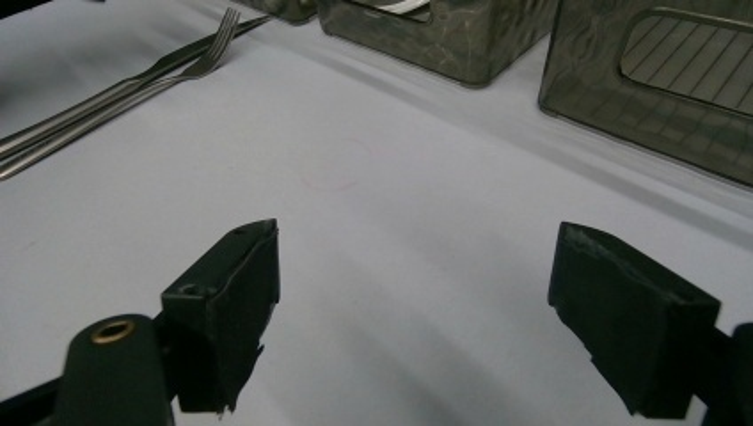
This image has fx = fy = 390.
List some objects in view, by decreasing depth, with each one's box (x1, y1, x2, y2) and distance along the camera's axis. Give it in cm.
- silver metal fork: [0, 9, 240, 181]; 29.1 cm
- silver table knife: [0, 16, 270, 160]; 25.2 cm
- gray translucent plastic basket: [318, 0, 556, 87]; 21.1 cm
- gray translucent plastic basket: [540, 0, 753, 186]; 20.5 cm

